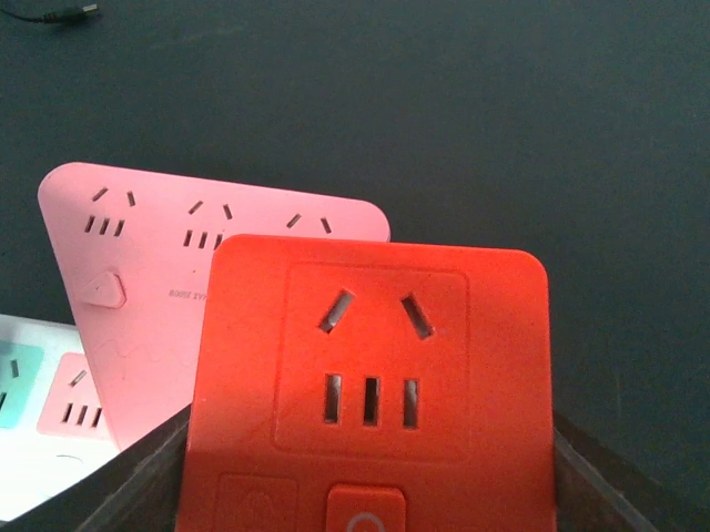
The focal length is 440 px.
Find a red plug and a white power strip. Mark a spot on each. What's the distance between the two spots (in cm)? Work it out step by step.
Red plug: pixel (373, 396), depth ≈ 7.1 cm
White power strip: pixel (40, 464), depth ≈ 17.1 cm
Gap in the image plane ≈ 13.9 cm
Depth gap = 17.1 - 7.1 = 10.0 cm
Straight-line distance = √(gap in the image plane² + depth gap²) = √(13.9² + 10.0²) = 17.1 cm
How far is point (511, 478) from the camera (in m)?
0.066
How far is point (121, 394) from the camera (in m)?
0.153
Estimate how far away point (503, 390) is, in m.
0.069
